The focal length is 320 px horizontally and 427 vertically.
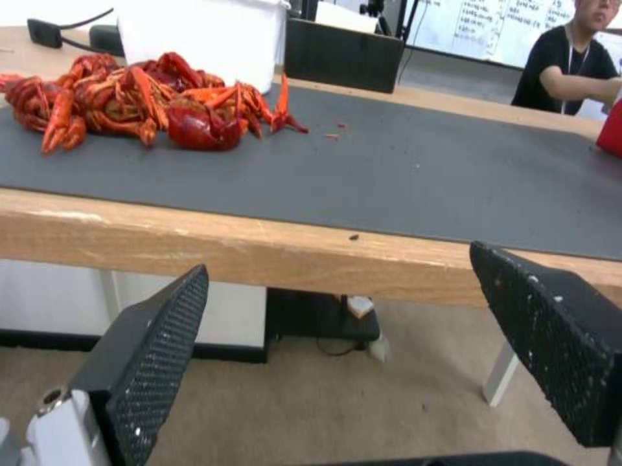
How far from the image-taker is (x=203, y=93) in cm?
28.2

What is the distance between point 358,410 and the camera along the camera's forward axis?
1019 mm

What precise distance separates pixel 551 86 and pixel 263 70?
6.258 ft

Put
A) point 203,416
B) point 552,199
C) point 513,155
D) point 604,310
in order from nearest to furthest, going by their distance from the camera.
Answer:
point 604,310 < point 552,199 < point 513,155 < point 203,416

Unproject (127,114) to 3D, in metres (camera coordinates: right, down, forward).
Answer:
(-0.139, -0.070, 0.239)

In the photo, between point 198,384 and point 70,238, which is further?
point 198,384

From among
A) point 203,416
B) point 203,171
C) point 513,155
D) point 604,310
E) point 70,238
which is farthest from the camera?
point 203,416

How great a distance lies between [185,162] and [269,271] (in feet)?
0.329

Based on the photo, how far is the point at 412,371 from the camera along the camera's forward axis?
1.174 m

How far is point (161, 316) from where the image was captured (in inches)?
3.52

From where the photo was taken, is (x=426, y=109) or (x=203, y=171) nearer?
(x=203, y=171)

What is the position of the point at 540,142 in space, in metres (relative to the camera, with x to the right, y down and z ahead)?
(0.351, -0.109, 0.476)

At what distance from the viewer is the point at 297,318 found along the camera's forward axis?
119.4 centimetres

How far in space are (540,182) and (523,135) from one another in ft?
0.743

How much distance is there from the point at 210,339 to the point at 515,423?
3.499 feet

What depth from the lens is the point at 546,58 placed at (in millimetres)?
1753

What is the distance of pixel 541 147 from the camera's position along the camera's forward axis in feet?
1.452

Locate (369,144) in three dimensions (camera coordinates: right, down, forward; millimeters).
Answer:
(61, -71, 323)

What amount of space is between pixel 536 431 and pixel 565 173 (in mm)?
1025

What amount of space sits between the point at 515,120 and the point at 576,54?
1.706 m

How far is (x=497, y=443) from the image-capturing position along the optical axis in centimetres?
100.7

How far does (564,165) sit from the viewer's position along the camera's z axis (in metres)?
0.380

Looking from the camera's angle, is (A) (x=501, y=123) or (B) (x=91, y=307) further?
(B) (x=91, y=307)
